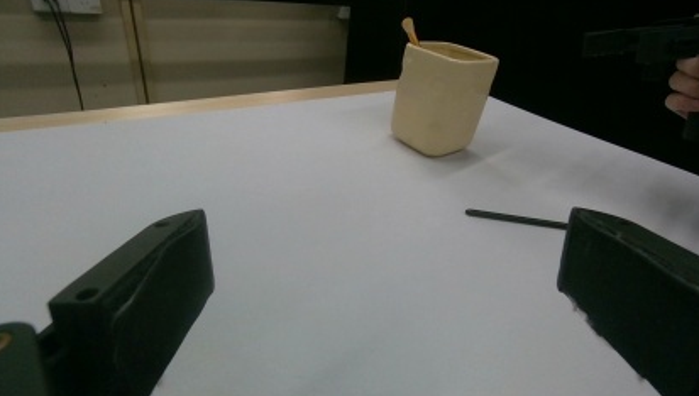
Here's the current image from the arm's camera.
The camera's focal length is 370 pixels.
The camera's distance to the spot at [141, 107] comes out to 478mm.
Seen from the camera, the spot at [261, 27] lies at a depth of 1510mm.
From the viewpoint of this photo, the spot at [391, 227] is 302mm away.
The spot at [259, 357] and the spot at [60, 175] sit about 240mm from each other.
